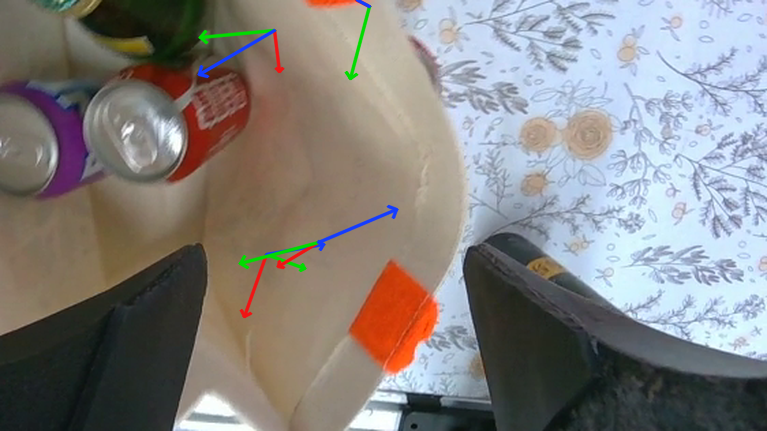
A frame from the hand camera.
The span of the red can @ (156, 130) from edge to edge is 2.3 inches.
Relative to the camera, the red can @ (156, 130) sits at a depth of 10.7 inches.
